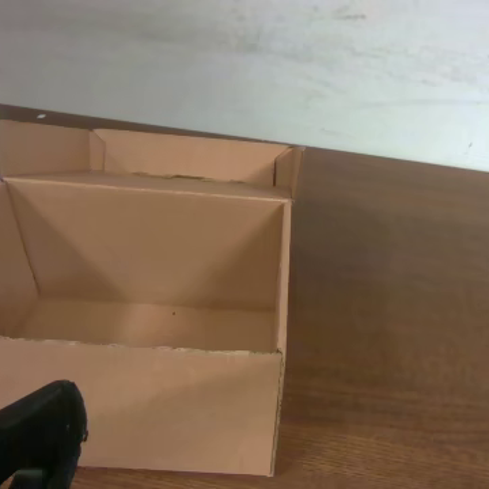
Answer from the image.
The box located at (99, 279) is located 27.7cm from the end effector's fingertips.
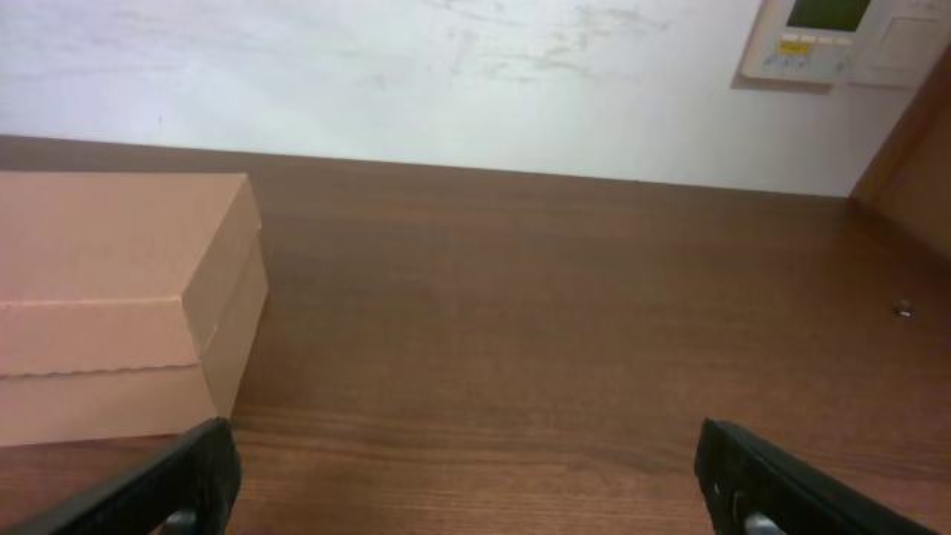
The box located at (134, 283) is located 20.1cm from the end effector's fingertips.
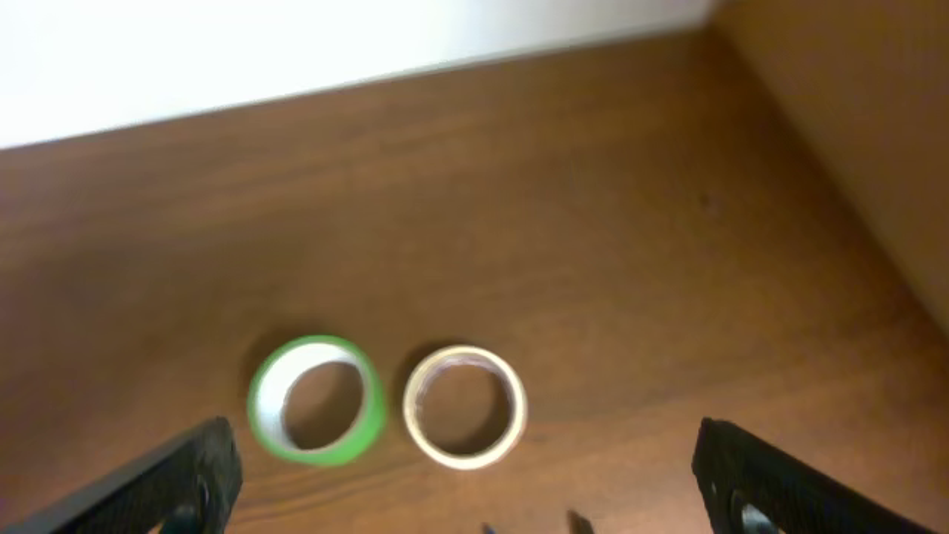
The white tape roll located at (460, 355) is located 29.8cm from the end effector's fingertips.
